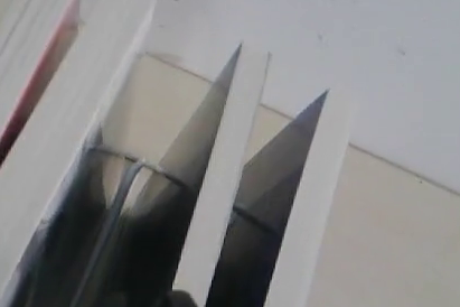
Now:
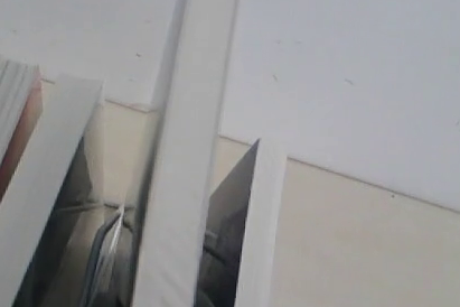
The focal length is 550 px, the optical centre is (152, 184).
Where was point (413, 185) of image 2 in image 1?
[446, 177]
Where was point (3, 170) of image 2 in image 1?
[34, 84]
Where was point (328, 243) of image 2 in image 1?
[349, 227]
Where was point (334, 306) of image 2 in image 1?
[348, 293]
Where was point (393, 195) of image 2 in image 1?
[422, 186]
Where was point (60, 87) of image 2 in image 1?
[106, 2]
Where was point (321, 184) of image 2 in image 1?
[349, 165]
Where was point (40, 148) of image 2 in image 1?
[78, 65]
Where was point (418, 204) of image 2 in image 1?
[447, 198]
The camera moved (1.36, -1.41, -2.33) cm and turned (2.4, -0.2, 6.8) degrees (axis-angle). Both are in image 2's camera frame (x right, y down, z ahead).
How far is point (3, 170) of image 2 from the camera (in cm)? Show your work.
Same point in image 1: (34, 84)
Lens distortion: small
Corrected for the turn = (34, 84) rotated by (-2.4, 0.2, -6.8) degrees = (27, 122)
Disparity in y = 122 - 170 = -48 px
Pixels from centre = 122 - 184 = -62 px
Depth = (focal length · move down - pixels from centre · move ahead) / disparity = (550 · (-1.41) - (-62) · (-2.33)) / (-48) = (-775.5 - 144.46) / (-48) = -919.96 / (-48) = 19.2 cm
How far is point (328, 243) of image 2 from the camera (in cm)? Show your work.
Same point in image 1: (349, 227)
Lens distortion: small
Corrected for the turn = (349, 227) rotated by (-2.4, 0.2, -6.8) degrees = (357, 226)
Disparity in x = 357 - 328 = 29 px
Pixels from centre = 357 - 152 = 205 px
Depth = (focal length · move right - pixels from centre · move ahead) / disparity = (550 · 1.36 - 205 · (-2.33)) / 29 = (748 - (-477.65)) / 29 = 1225.65 / 29 = 42.3 cm
